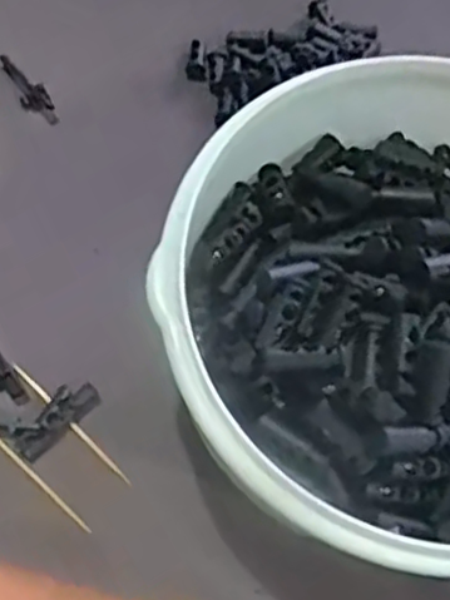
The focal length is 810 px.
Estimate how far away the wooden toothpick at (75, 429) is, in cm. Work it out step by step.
Edge pixels: (12, 365), (130, 482)
True size ~ 6.1 cm
Apparent size = sqrt((130 - 12)**2 + (482 - 365)**2) = 166 px
Distance from the camera = focal length * true size / apparent size = 810 * 6.1 / 166 = 29.8 cm
